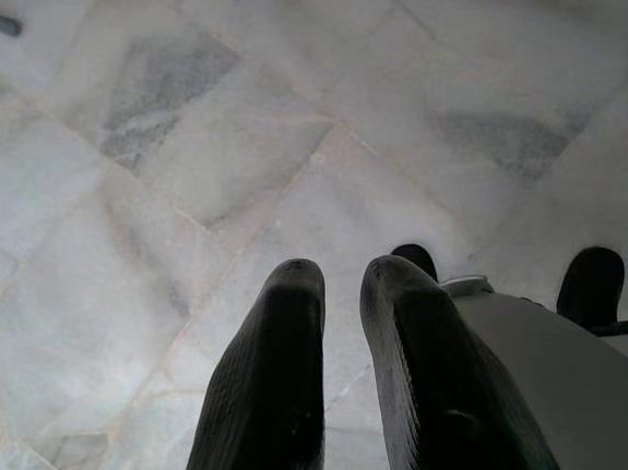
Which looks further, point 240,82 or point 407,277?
point 240,82

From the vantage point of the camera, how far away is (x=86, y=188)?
0.723 m

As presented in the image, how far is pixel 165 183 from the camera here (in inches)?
27.73

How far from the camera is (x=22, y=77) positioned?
74.5 centimetres

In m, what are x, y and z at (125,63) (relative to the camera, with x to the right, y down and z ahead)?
(-0.306, -0.278, 0.721)

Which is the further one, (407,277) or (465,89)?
(465,89)

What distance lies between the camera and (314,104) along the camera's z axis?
67.6 cm

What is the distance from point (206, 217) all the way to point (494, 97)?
0.464 m

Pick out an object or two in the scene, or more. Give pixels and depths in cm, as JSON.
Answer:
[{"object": "tiled floor", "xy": [177, 145], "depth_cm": 70.3}]

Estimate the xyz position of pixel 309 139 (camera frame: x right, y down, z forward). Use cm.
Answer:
(-0.6, -14.4, 67.5)

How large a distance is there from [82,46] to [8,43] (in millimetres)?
138

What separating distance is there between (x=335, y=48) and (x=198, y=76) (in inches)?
8.65

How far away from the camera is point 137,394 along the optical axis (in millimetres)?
711

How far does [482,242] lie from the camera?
25.28 inches

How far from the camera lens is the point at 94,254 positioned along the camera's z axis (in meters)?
0.720

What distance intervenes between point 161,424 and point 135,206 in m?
0.355

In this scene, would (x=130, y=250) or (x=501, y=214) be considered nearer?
(x=501, y=214)

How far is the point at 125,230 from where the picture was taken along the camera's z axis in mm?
712
